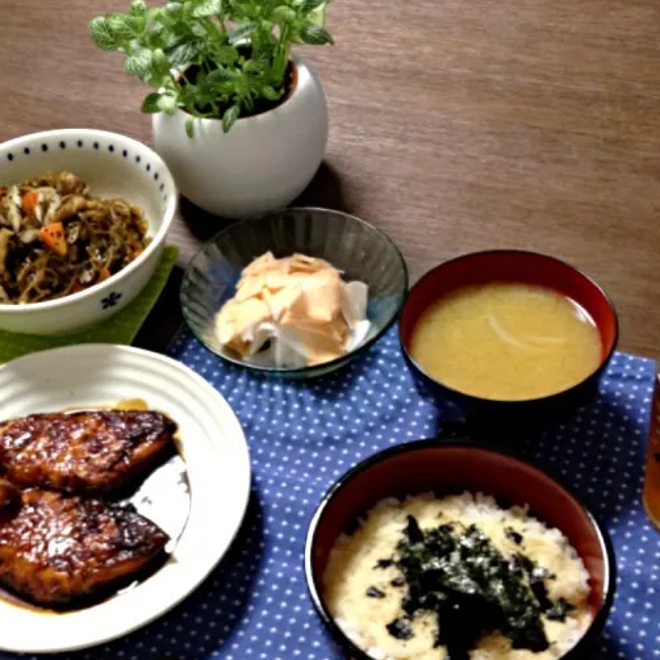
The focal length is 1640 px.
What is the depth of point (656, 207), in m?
0.968
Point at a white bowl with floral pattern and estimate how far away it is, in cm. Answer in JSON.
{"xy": [30, 161], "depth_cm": 104.8}
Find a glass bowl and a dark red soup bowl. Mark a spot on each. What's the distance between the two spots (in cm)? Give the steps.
Glass bowl: at (285, 241), depth: about 98.8 cm
Dark red soup bowl: at (445, 481), depth: about 83.0 cm
Gap in the image plane: about 15.2 cm
Depth gap = 98.8 - 83.0 = 15.8 cm
Straight-line distance = sqrt(gap in the image plane^2 + depth gap^2) = sqrt(15.2^2 + 15.8^2) = 21.9 cm
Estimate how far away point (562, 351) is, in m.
0.868
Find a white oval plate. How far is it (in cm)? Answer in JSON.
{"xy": [50, 395], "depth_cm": 94.8}
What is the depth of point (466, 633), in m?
0.767
